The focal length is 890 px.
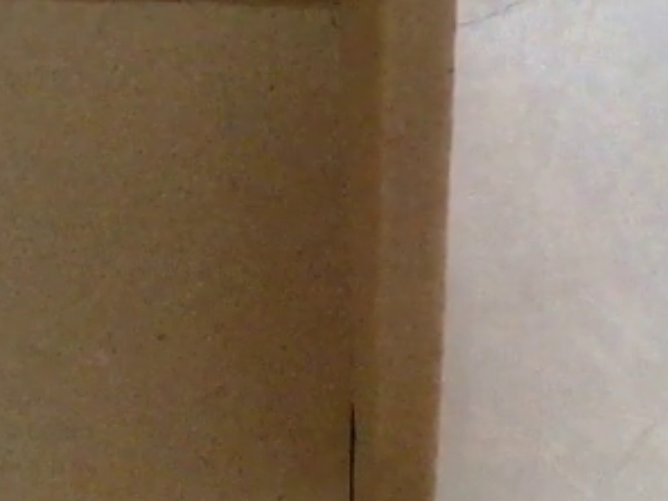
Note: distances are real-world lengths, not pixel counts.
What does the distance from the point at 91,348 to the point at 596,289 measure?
65 millimetres

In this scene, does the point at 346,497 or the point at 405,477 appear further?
the point at 346,497

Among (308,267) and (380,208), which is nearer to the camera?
(380,208)

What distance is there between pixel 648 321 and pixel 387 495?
6.1 centimetres

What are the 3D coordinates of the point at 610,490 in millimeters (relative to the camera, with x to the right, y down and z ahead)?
(38, 33, 120)

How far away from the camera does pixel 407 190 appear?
0.208 feet

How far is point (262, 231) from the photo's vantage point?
11.1 centimetres

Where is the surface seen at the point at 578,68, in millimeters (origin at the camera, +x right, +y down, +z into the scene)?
(31, -23, 111)

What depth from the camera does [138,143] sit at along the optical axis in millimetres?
109

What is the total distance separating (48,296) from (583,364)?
6.9 cm

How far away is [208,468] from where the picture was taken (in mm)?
115

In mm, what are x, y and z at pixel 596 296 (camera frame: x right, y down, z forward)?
(35, 6, 115)

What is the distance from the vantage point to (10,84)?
0.107m

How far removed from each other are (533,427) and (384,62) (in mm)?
70

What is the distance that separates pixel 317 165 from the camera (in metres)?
0.110

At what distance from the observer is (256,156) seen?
0.109m

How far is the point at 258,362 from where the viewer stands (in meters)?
0.113

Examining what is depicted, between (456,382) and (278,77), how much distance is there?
0.045 metres

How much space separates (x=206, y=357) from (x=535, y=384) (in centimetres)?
4.3

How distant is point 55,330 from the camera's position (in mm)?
112

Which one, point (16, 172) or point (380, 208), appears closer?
point (380, 208)
